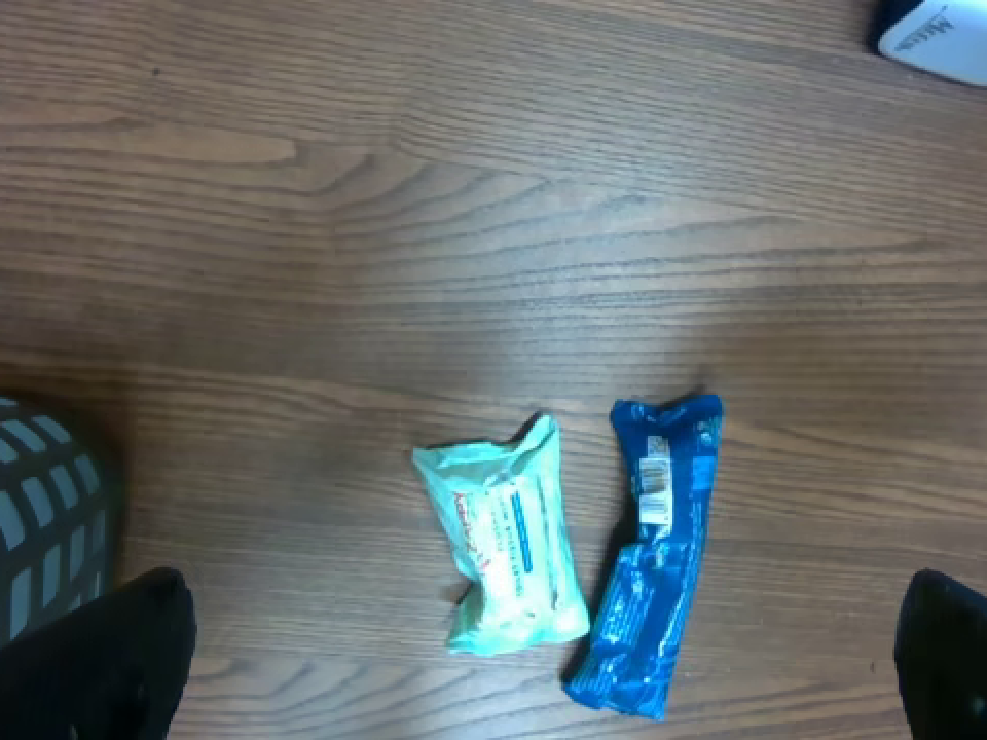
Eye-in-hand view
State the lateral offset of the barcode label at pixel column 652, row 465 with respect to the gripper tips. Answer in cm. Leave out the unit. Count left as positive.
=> -6.3
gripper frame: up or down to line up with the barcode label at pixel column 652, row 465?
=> down
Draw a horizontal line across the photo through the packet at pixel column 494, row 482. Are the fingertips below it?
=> yes
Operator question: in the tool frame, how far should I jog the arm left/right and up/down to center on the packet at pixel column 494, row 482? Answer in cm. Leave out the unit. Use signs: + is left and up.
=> 2.2, -13.3
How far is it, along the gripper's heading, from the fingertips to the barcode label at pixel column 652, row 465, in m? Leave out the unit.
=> 0.231
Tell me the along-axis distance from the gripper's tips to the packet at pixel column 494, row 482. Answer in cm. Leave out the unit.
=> 21.7
